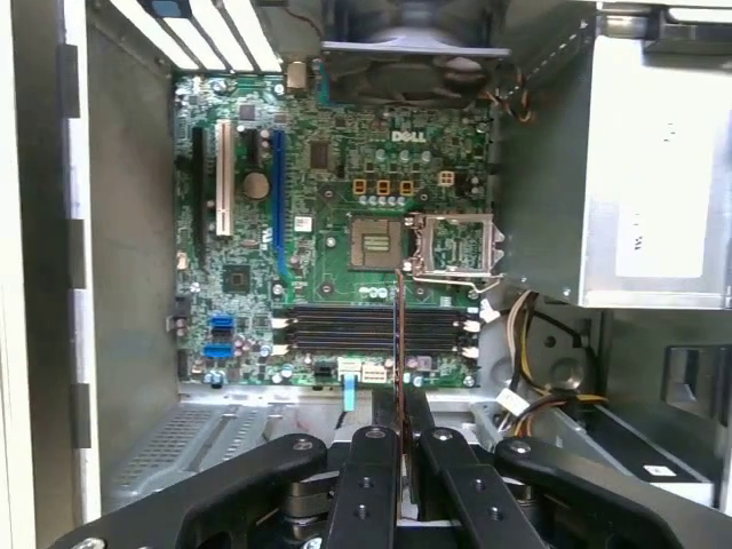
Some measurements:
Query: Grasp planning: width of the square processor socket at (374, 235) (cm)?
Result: 4.0 centimetres
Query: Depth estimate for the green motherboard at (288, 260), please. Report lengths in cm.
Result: 36.1 centimetres
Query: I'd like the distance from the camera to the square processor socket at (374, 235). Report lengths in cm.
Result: 36.0 centimetres
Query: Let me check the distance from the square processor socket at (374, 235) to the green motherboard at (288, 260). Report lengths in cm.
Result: 7.1 centimetres
